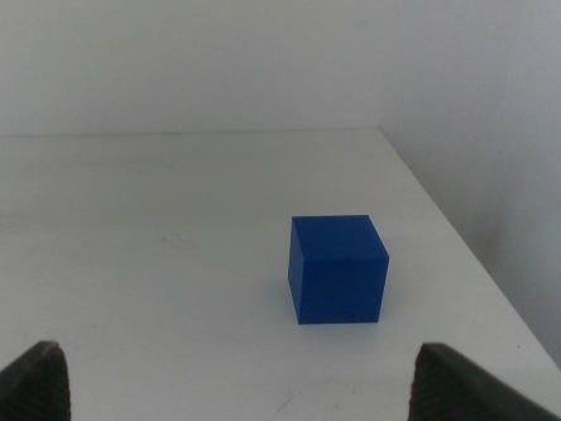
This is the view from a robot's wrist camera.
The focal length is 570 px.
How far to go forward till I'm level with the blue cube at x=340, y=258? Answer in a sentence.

The fingertips would draw level with the blue cube at x=340, y=258 after a forward move of 8.3 in.

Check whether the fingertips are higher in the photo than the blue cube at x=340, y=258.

No.

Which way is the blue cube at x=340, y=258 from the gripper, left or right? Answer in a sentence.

Measured against the claw, the blue cube at x=340, y=258 lies right.

